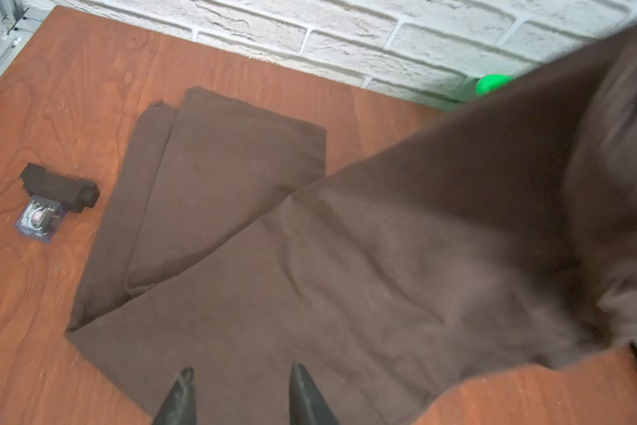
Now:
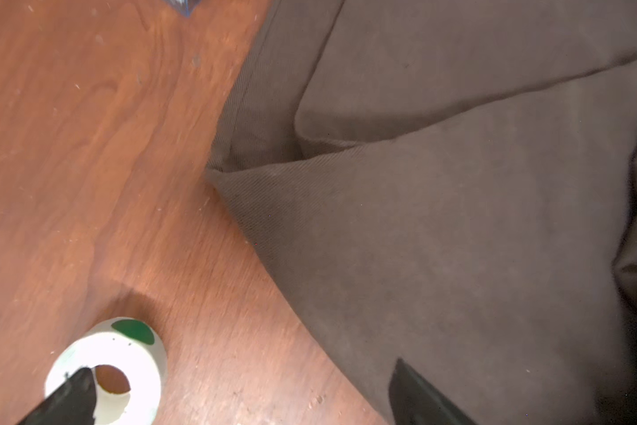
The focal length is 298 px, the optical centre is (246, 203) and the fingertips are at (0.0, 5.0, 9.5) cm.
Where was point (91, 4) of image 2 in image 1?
out of view
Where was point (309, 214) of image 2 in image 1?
[130, 339]
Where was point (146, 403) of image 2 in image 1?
out of view
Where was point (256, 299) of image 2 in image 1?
[126, 415]
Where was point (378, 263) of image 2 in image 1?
[194, 353]
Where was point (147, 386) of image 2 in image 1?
out of view
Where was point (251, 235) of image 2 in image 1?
[98, 366]
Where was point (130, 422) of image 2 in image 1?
out of view
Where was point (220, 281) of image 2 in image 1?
[95, 412]
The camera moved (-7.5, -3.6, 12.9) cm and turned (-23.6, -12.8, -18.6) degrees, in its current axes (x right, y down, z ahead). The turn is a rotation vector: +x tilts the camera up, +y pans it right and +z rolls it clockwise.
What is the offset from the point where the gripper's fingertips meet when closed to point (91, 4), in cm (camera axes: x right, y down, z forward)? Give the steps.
Same point in image 1: out of view, so can't triangulate
Depth ~ 18.4 cm
Right of the camera ~ -9.6 cm
Down from the camera ~ -11.6 cm
From the fingertips = (right, down, depth) - fingertips = (-9.6, -11.6, 18.4) - (0.0, 5.0, 9.5) = (-9.6, -16.6, 8.9) cm
Would closing now pinch that exact spot? no
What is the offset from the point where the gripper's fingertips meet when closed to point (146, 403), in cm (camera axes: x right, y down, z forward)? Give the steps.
Same point in image 1: out of view, so can't triangulate
Depth ~ 14.4 cm
Right of the camera ~ -4.8 cm
Down from the camera ~ 9.1 cm
From the fingertips = (right, down, depth) - fingertips = (-4.8, 9.1, 14.4) - (0.0, 5.0, 9.5) = (-4.8, 4.1, 4.9) cm
Would closing now pinch that exact spot? no
